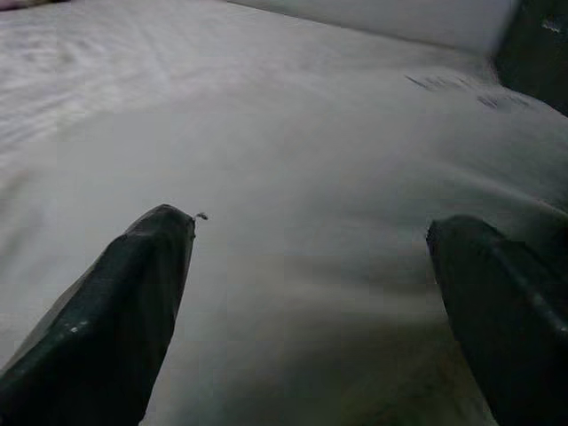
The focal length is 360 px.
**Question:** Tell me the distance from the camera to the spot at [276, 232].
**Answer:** 179 millimetres

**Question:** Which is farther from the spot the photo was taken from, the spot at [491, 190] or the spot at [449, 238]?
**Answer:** The spot at [491, 190]

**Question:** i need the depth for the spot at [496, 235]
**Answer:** 80 millimetres

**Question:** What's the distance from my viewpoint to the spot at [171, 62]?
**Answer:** 831 millimetres

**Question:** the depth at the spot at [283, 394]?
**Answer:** 145 millimetres

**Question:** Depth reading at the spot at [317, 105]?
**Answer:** 285 millimetres

